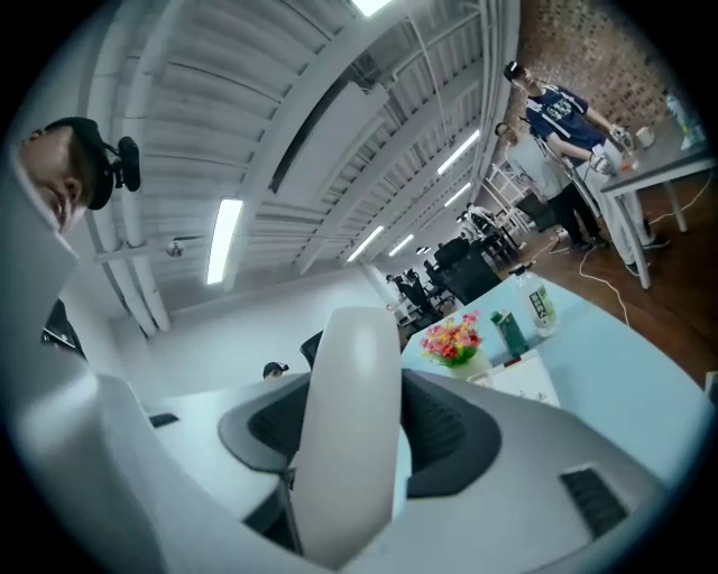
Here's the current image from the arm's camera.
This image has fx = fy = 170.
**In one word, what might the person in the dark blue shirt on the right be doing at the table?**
Handling

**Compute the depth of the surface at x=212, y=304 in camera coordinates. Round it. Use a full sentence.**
The surface at x=212, y=304 has a depth from the camera of 2.3 metres.

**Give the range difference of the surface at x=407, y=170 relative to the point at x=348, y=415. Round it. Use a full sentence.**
Seen from the camera, the surface at x=407, y=170 lies further off than the point at x=348, y=415 by about 3.2 metres.

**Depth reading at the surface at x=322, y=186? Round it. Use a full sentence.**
The camera sees the surface at x=322, y=186 at a depth of 2.0 metres.

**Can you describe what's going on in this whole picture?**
A wide, round fisheye view shows an indoor workspace with a light blue table holding colorful flowers, a bottle and a green item. Several people are around the room, including two standing by another table on the right and one wearing a dark cap close by on the left. Bright strip lights hang from a ribbed white ceiling, and the gripper's own parts fill the bottom of the view.

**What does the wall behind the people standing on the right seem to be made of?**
It seems to be made of brick.

